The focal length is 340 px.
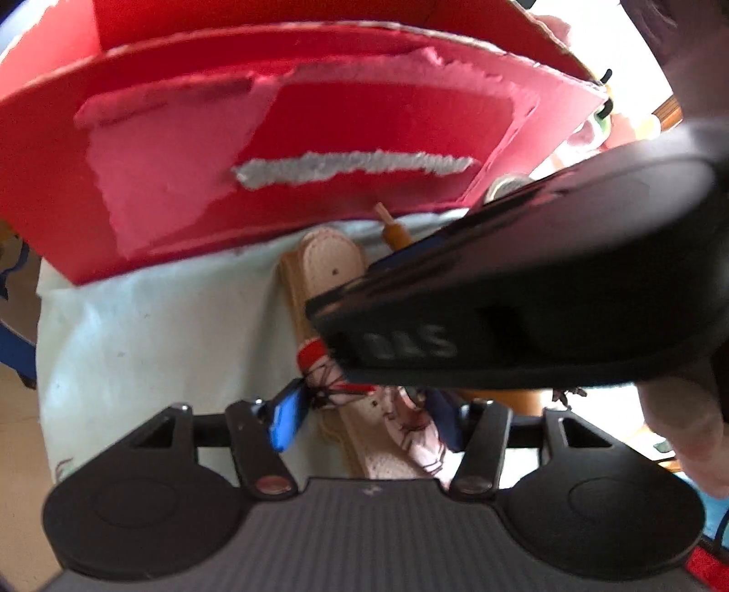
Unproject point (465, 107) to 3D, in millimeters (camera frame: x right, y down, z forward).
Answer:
(40, -86, 128)

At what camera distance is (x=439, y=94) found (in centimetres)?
11.6

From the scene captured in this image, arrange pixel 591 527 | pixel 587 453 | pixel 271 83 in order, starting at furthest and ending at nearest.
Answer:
pixel 271 83 → pixel 587 453 → pixel 591 527

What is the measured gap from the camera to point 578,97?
135 mm

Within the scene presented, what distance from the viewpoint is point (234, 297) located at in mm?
175

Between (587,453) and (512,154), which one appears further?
(512,154)

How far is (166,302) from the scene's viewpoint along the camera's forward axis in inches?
6.41

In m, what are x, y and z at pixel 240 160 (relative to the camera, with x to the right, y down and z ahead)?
(-0.053, -0.056, 0.117)

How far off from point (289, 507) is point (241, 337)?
0.13 meters

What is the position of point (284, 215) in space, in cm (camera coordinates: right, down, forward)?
(-4.7, -4.5, 16.8)

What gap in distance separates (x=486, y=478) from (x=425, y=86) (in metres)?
0.13

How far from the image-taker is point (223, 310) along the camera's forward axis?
0.17 metres

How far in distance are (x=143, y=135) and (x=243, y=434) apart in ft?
0.32

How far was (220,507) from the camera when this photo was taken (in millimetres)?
48

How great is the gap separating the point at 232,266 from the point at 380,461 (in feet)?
0.43

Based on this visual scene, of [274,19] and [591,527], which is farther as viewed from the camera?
[274,19]

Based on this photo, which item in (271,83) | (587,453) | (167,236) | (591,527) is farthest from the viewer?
(167,236)

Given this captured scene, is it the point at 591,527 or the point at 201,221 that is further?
the point at 201,221

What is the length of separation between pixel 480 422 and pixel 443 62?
0.398ft

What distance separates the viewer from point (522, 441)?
0.09m

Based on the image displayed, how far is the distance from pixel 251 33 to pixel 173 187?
7.3 cm

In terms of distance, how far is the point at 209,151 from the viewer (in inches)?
4.13

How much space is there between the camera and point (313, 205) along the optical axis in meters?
0.17
